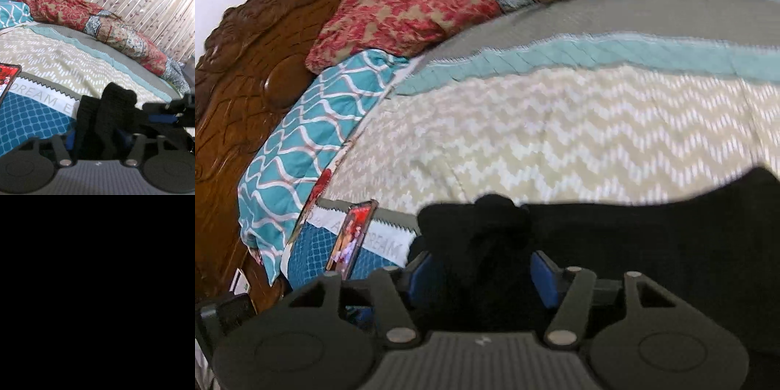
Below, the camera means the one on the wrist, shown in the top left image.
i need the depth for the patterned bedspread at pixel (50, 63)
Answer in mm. 230 mm.
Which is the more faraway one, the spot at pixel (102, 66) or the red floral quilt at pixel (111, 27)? The red floral quilt at pixel (111, 27).
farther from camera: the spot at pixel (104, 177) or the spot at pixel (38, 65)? The spot at pixel (38, 65).
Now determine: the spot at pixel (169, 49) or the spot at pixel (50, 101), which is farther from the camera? The spot at pixel (169, 49).
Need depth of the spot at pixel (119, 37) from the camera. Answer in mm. 585 mm.
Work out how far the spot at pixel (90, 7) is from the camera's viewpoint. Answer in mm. 692 mm.
